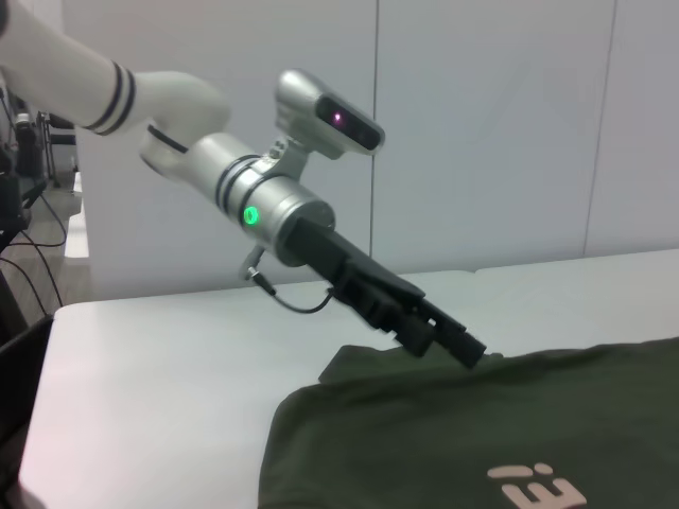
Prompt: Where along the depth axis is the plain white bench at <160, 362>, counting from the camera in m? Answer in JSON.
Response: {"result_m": 0.695}

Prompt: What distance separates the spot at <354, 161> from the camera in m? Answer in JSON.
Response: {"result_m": 0.948}

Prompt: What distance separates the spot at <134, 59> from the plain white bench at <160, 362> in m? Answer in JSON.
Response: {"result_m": 0.392}

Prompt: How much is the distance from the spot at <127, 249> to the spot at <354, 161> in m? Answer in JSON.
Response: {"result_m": 0.346}

